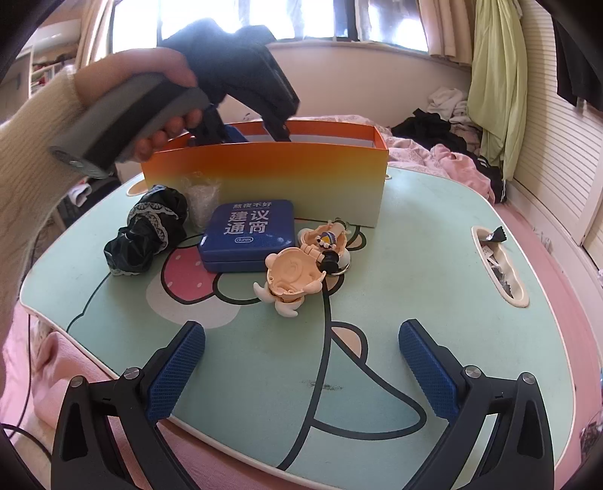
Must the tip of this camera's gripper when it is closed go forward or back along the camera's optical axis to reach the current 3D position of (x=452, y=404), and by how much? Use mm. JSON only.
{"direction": "back", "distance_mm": 75}

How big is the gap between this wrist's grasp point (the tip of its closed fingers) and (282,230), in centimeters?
6.3

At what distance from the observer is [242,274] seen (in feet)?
0.524

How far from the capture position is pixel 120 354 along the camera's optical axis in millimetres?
110

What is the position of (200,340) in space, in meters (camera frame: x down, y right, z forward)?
(0.044, -0.052, 0.109)

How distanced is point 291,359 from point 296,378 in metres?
0.012

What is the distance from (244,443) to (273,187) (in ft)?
0.593

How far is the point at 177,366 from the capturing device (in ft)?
0.264

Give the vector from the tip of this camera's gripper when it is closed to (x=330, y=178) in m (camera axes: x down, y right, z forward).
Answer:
(-0.097, 0.024, 0.046)

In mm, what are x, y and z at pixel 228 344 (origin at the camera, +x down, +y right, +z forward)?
(49, -40, 120)

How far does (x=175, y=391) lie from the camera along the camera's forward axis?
7.3 centimetres

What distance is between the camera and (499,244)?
16.2 cm

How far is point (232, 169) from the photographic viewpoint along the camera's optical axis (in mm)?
182

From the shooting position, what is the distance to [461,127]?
0.850 m

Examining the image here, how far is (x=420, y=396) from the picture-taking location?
0.089m

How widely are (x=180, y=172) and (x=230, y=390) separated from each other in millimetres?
189

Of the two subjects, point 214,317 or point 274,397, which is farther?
point 214,317

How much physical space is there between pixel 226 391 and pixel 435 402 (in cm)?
9.6

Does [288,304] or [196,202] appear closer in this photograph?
[288,304]

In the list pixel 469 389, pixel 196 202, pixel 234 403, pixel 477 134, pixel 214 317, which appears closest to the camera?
pixel 469 389

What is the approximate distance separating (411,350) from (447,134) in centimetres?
115.6

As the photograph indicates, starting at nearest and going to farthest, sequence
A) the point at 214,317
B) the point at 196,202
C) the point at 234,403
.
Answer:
1. the point at 234,403
2. the point at 214,317
3. the point at 196,202

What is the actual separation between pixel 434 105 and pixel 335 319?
54.94 inches

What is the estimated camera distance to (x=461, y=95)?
806mm

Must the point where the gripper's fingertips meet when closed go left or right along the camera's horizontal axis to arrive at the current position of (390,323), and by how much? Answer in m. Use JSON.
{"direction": "right", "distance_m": 0.052}

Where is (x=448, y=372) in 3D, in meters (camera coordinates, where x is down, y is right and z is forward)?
(0.041, 0.053, 0.063)

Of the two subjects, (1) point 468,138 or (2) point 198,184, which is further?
(1) point 468,138
